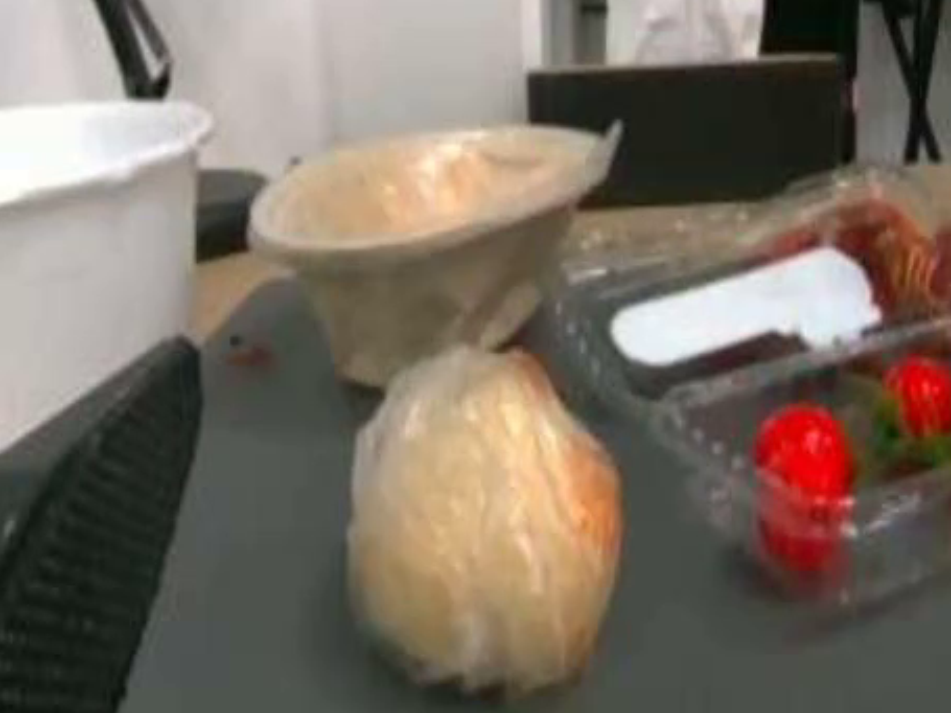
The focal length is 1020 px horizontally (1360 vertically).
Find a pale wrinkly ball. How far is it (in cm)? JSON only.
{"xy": [485, 500], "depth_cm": 26.4}
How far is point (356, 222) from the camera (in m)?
0.514
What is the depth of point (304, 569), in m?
0.335
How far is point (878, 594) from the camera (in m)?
0.302
